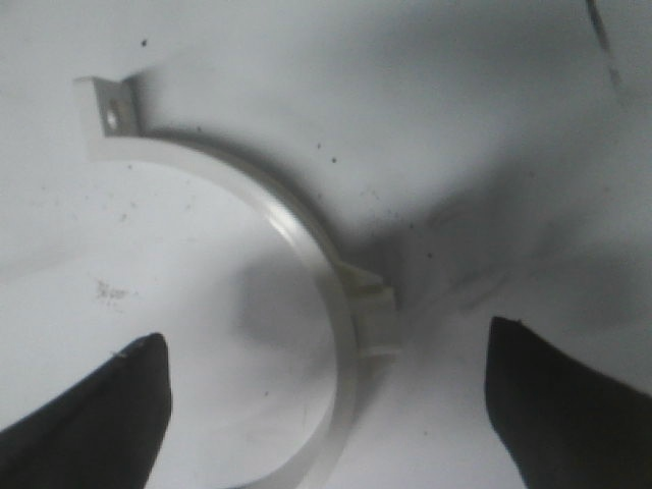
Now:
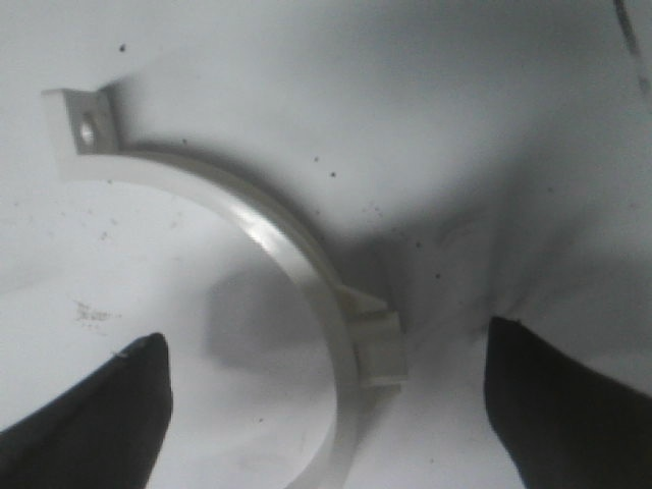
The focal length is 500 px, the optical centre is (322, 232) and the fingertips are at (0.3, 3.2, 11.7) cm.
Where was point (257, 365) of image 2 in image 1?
[265, 340]
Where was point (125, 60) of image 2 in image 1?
[146, 54]
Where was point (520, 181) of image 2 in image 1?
[508, 171]
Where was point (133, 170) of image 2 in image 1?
[155, 152]
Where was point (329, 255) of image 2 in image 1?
[330, 235]
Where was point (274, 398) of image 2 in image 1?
[279, 373]
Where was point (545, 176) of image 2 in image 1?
[531, 166]
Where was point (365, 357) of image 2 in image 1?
[363, 328]
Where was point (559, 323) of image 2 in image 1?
[543, 301]
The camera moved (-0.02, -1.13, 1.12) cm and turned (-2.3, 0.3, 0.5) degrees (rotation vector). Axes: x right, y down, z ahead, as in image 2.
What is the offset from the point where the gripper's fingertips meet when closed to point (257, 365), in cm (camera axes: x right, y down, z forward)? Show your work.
In image 1: (265, 340)
Lens distortion: small
With the camera's turn undone = (265, 340) rotated by (2.3, -0.3, -0.5) degrees = (264, 320)
Disparity in y = 320 − 365 = -45 px
Pixels from centre = 320 − 232 = 88 px
Depth = (focal length × move down − pixels from centre × move ahead) ÷ disparity = (500 × (-1.13) − 88 × 1.12) ÷ (-45) = (-565 − 98.56) ÷ (-45) = -663.56 ÷ (-45) = 14.7 cm
Right of the camera = (x − centre x) × depth ÷ focal length = (257 − 322) × 14.7 ÷ 500 = -1.9 cm
Down from the camera = (y − centre y) × depth ÷ focal length = (365 − 232) × 14.7 ÷ 500 = 3.9 cm
From the fingertips = (right, down, depth) − fingertips = (-1.9, 3.9, 14.7) − (0.3, 3.2, 11.7) = (-2.2, 0.7, 3.0) cm
Between the fingers? no
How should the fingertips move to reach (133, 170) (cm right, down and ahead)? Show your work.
In image 1: (155, 152)
Lens distortion: small
With the camera's turn undone = (155, 152) rotated by (2.3, -0.3, -0.5) degrees = (150, 133)
Disparity in y = 133 − 170 = -37 px
Pixels from centre = 133 − 232 = -99 px
Depth = (focal length × move down − pixels from centre × move ahead) ÷ disparity = (500 × (-1.13) − (-99) × 1.12) ÷ (-37) = (-565 − (-110.88)) ÷ (-37) = -454.12 ÷ (-37) = 12.3 cm
Right of the camera = (x − centre x) × depth ÷ focal length = (133 − 322) × 12.3 ÷ 500 = -4.6 cm
Down from the camera = (y − centre y) × depth ÷ focal length = (170 − 232) × 12.3 ÷ 500 = -1.5 cm
From the fingertips = (right, down, depth) − fingertips = (-4.6, -1.5, 12.3) − (0.3, 3.2, 11.7) = (-4.9, -4.7, 0.6) cm
Between the fingers? no
